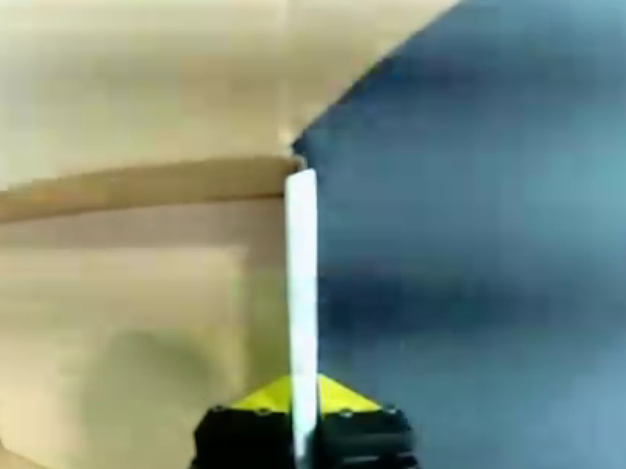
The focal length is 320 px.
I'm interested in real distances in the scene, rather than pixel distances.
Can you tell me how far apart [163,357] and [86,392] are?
4.9 centimetres

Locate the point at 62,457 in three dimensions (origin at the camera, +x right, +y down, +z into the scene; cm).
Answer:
(-13.5, 11.9, 10.2)

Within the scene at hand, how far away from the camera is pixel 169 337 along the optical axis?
10.1 cm

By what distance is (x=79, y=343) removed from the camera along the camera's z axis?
10.0 cm

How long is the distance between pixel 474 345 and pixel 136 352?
12.9 cm

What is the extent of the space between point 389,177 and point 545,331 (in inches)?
3.82

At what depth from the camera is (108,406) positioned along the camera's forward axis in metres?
0.10

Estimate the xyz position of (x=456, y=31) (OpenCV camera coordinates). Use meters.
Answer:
(0.059, -0.083, 0.103)

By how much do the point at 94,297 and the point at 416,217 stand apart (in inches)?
4.75

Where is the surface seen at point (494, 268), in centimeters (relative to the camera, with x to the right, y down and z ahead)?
(6.8, 1.2, 10.7)

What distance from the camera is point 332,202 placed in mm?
104

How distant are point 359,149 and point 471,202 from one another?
0.146 ft

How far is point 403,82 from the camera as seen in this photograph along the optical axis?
4.06 inches

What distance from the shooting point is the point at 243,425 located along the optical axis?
68mm

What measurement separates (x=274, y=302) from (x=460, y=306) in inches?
2.63

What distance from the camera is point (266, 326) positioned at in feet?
0.34

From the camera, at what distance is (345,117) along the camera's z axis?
0.10m

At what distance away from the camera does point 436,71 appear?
0.10 meters
